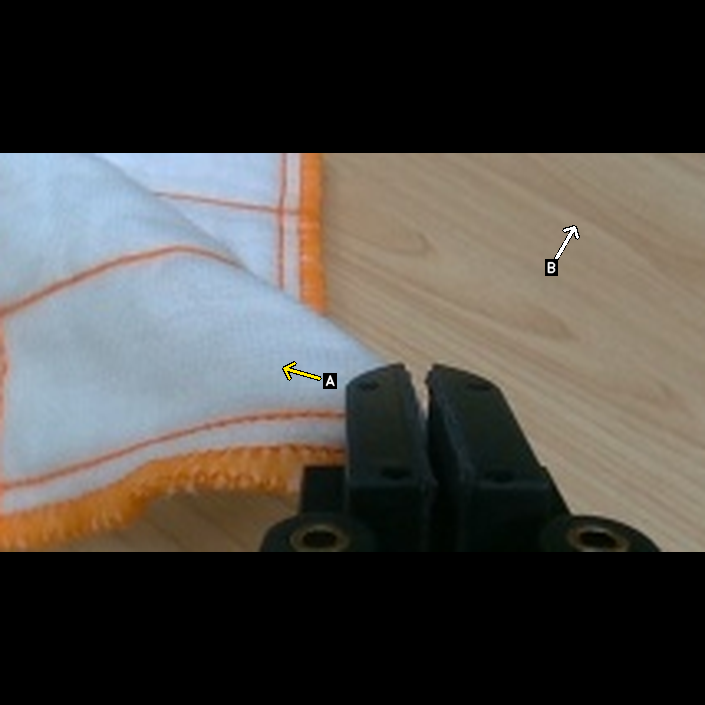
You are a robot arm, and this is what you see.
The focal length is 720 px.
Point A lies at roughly 5.6 inches from the camera.
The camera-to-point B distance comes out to 9.6 inches.
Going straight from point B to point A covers 5.6 inches.
